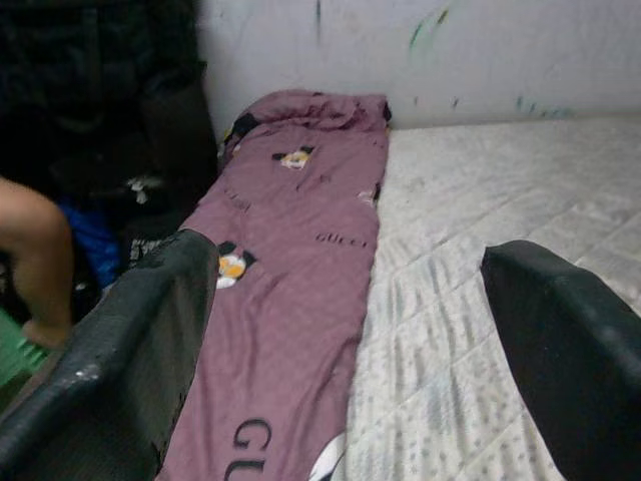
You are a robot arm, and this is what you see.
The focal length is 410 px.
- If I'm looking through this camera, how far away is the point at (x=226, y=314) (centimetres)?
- 65.4 cm
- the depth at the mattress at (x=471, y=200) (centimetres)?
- 89.7 cm
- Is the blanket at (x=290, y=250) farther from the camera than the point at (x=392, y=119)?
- no
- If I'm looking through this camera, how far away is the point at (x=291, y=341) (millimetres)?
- 583 mm
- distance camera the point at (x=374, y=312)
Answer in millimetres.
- 646 mm
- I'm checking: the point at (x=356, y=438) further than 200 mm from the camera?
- yes
